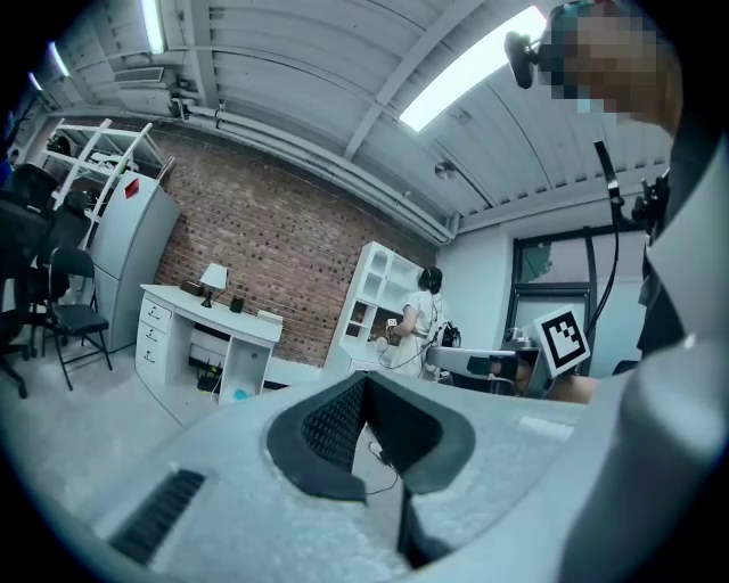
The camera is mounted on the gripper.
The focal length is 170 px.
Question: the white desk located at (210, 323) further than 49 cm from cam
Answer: Yes.

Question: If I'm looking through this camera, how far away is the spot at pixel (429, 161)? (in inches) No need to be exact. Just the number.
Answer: 63

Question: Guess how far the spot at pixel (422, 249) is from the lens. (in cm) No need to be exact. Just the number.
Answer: 255

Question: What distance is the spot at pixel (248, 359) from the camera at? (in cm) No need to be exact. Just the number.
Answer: 142

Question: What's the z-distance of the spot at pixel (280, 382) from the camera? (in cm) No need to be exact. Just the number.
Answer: 163

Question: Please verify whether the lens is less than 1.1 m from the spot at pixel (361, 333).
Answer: No.

